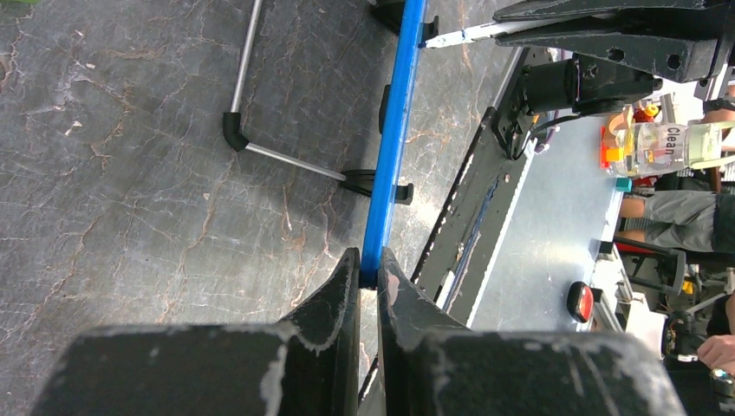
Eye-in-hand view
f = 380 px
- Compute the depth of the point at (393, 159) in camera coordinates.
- I'd estimate 4.6 inches.
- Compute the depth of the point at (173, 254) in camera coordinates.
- I'd estimate 8.9 inches.
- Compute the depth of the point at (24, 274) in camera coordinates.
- I'd estimate 7.1 inches.
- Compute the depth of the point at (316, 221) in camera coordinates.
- I'd estimate 11.7 inches.
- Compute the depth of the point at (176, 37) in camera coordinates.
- I'd estimate 8.7 inches.
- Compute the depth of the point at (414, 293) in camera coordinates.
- I'd estimate 3.8 inches.
